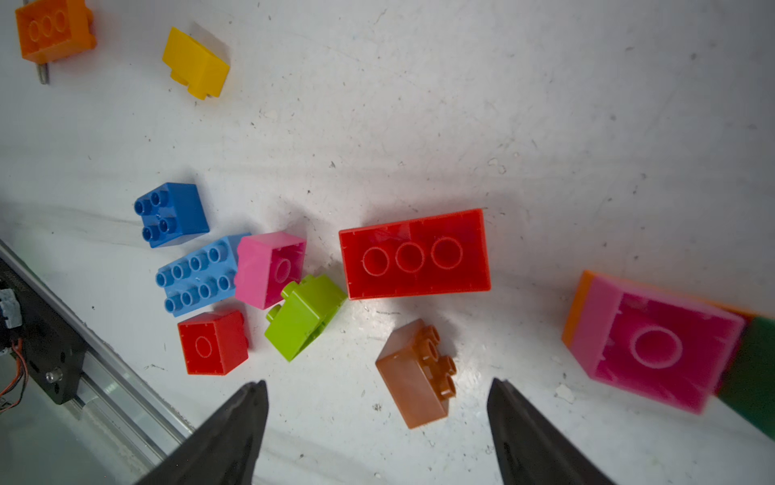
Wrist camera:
**Shift needed to aim at the yellow lego brick at (200,71), excluding any forward motion? (in centimeters)**
10.1 cm left and 10.0 cm up

**What's the spacing between the jaw tips and the brown lego brick at (418,372)? (in centimeters)**
2.6 cm

**How far across, left or right, is the lime green lego brick at (300,320) from the jaws? (in centimeters)**
3.8 cm left

**tool tip to the red plastic lego brick at (421,256), distance please
(in centimeters)**
5.5 cm

